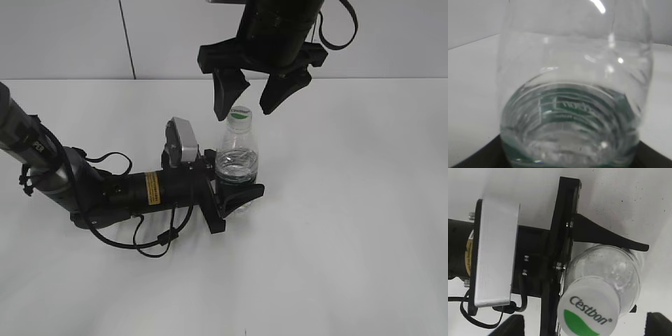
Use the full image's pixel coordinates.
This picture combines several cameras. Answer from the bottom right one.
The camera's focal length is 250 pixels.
how far is the cap at [587, 316] away from the gripper tips
0.8 centimetres away.
